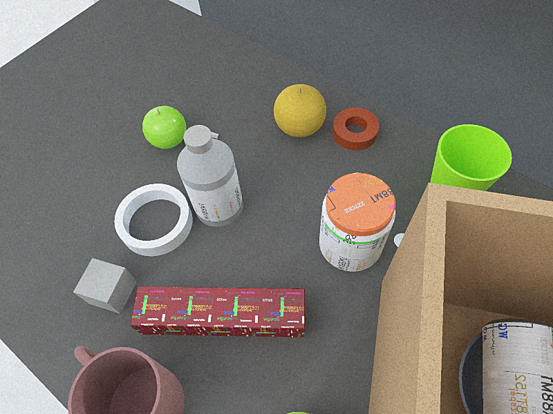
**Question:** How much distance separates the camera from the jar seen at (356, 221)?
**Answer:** 45.3 cm, roughly.

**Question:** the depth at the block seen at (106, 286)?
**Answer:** 49.9 cm or so.

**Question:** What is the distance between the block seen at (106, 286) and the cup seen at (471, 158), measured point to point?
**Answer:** The distance is about 48.0 cm.

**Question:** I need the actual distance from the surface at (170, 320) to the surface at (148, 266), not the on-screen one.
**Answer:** Just about 10.3 cm.

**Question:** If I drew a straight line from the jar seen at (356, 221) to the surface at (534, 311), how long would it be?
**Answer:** Approximately 22.6 cm.

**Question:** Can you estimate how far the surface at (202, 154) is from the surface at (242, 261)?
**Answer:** Around 15.4 cm, point to point.

